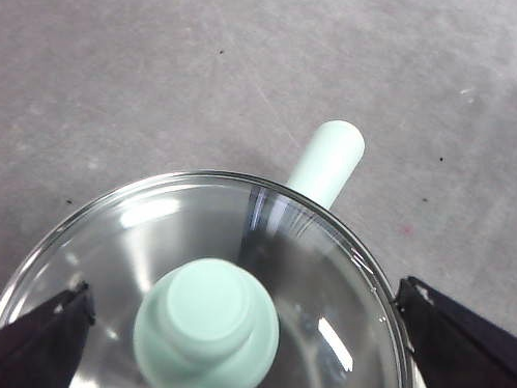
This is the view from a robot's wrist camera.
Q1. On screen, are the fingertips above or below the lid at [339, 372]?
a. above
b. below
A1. a

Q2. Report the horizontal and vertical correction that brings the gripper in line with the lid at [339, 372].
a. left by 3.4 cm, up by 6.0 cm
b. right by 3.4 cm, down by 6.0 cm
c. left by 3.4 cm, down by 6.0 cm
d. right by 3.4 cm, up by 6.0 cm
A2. b

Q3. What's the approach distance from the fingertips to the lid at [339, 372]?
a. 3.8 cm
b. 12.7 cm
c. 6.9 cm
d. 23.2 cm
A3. a

